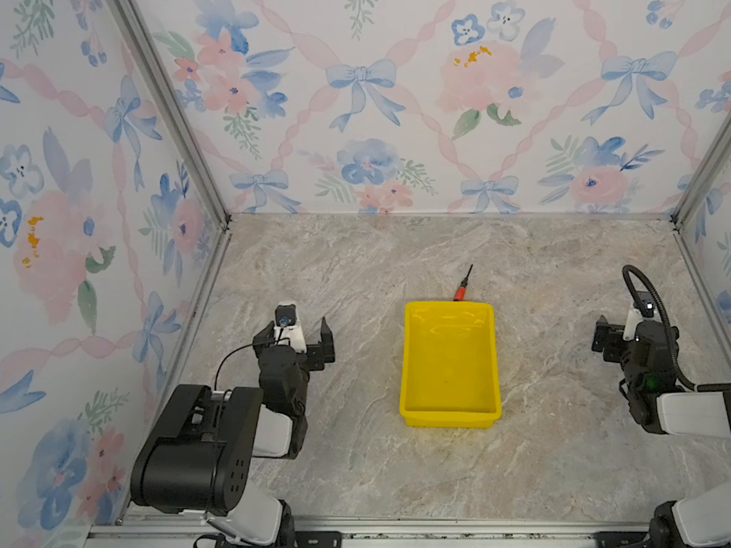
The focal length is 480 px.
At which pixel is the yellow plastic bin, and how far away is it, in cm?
(450, 373), 95.5 cm
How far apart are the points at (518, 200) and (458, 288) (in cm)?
30.7
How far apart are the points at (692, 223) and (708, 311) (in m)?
0.27
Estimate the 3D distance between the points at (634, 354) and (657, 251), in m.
0.49
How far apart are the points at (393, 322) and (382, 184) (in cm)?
35.8
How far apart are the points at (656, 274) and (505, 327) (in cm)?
39.2
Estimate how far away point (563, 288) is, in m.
1.09
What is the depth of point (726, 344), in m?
1.03
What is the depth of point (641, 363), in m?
0.75
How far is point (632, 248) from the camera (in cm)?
116.1
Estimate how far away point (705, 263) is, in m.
1.17
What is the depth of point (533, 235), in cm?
118.9
